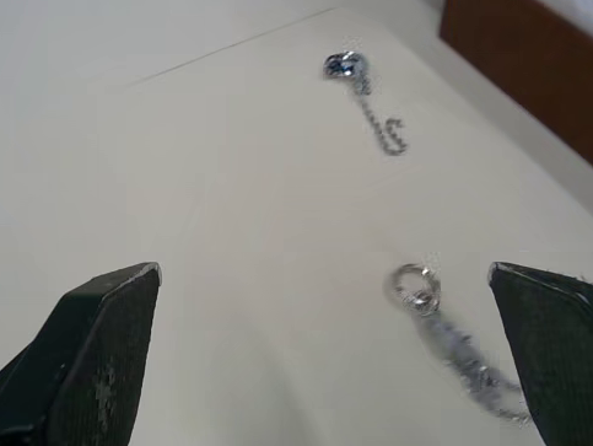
Range to the spot at [389, 62]? Measure in metres. Just the number.
0.288
Is the distance from the camera to the spot at [378, 125] smaller than the distance from the camera to the spot at [351, 38]?
Yes
When you look at this photo, can you tell me which of the two, the spot at [392, 250] or the spot at [377, 92], is positioned farther away from the camera that took it?
spot at [377, 92]
How far is the spot at [430, 295] located from the spot at [392, 250]? Measure in metres. Just the number.
0.026
depth of the spot at [375, 92]
Measure in metres. Just the number.
0.274
What's the depth to the spot at [430, 295]? Measure in metres. Just the number.
0.202
